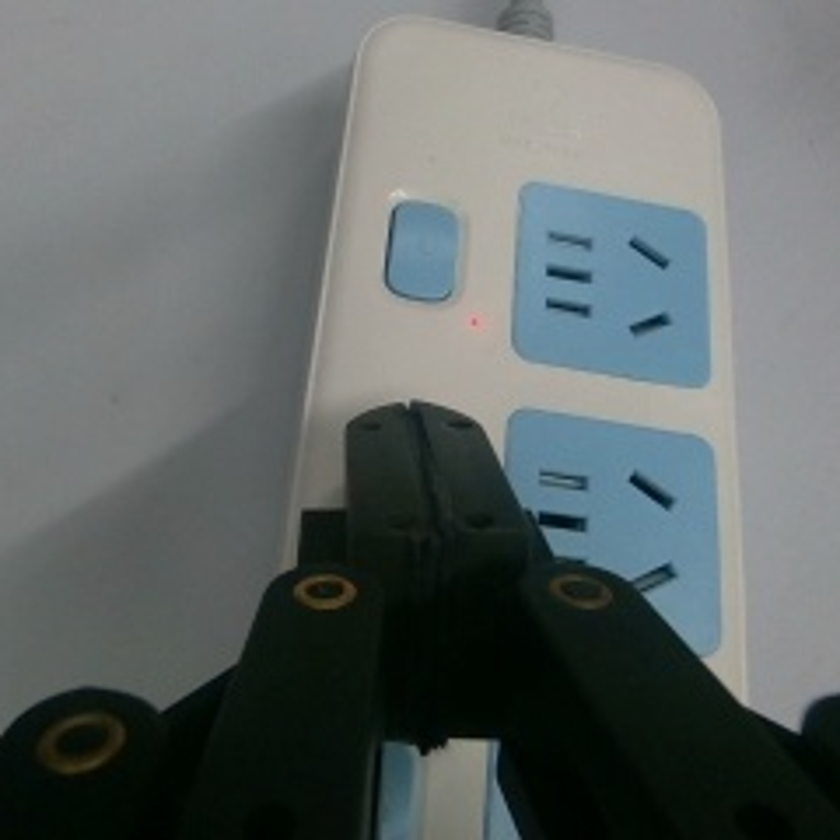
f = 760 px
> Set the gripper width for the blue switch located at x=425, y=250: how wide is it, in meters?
0.012 m
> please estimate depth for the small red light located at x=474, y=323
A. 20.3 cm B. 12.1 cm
B
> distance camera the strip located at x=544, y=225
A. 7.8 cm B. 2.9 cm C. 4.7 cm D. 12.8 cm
D
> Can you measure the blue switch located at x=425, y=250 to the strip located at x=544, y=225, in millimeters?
22 mm
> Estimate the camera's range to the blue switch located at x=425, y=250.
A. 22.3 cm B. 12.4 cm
B
